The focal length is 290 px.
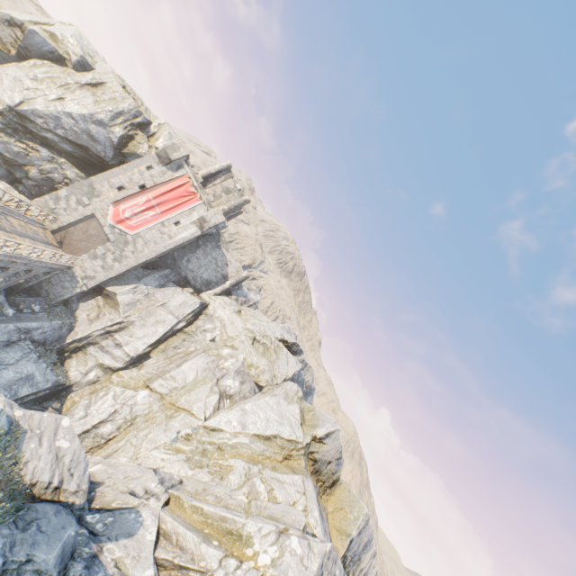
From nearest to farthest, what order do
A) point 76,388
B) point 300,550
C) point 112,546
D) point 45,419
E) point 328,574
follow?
point 112,546
point 45,419
point 300,550
point 328,574
point 76,388

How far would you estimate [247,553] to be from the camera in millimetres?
12391

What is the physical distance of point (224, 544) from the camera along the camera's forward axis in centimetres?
1238

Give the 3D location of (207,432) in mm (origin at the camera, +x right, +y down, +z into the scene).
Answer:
(-5546, 9945, 19828)

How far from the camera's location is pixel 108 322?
26203 millimetres

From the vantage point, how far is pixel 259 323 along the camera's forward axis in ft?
108

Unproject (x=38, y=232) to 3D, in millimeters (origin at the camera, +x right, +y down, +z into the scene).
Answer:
(-20433, -4528, 23562)

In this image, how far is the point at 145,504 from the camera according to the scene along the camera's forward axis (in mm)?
12797

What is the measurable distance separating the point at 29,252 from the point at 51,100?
17.3 metres

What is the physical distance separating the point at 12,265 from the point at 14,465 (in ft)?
50.5

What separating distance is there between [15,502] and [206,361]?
52.6ft

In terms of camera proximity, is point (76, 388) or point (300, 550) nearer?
point (300, 550)

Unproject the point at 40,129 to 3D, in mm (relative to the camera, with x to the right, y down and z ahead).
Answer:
(-22182, -14263, 25859)

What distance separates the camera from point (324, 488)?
22.8 m

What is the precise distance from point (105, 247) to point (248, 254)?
46.2 meters

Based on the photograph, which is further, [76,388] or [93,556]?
[76,388]

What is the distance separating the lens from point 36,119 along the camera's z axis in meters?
25.5

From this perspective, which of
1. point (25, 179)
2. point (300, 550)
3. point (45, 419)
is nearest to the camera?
point (45, 419)

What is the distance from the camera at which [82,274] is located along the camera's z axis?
88.6ft

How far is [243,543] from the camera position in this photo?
1259 centimetres

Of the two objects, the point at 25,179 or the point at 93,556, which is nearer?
the point at 93,556

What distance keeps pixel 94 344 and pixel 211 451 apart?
14.4 meters

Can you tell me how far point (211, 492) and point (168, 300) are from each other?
18975mm
